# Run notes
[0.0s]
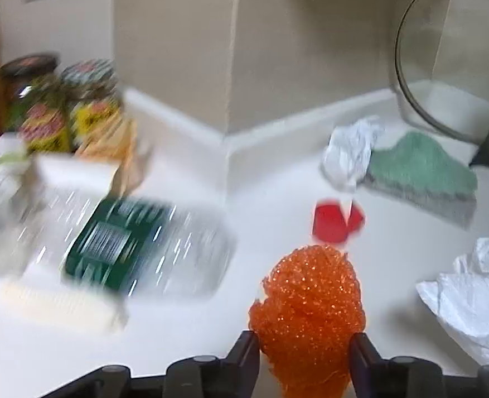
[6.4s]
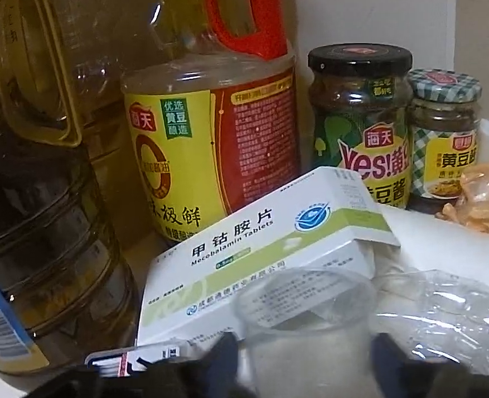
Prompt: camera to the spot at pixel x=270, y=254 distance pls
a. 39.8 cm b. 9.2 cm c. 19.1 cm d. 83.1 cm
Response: c.

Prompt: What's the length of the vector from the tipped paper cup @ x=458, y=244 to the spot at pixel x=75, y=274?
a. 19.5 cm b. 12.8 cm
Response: a.

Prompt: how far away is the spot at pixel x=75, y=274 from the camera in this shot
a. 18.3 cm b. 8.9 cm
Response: a.

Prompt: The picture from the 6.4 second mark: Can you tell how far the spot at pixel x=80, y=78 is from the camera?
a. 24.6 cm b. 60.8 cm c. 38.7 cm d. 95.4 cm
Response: a.

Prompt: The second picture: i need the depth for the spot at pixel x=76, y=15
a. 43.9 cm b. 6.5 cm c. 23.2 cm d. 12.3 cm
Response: c.

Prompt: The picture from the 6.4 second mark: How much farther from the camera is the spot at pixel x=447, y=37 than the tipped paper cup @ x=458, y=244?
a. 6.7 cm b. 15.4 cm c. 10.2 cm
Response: c.

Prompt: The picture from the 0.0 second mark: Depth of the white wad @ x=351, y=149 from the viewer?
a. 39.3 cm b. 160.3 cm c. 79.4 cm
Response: a.

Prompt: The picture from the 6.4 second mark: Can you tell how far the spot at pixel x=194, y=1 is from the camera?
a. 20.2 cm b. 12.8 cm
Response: a.

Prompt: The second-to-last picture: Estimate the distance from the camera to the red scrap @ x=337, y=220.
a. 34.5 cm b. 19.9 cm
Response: a.

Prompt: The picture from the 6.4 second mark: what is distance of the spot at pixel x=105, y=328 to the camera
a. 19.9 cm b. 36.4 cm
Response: a.

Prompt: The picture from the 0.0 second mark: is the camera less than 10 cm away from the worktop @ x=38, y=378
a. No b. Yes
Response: a.

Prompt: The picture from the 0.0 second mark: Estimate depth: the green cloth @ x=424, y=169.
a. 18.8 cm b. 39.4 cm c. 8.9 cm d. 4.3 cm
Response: b.

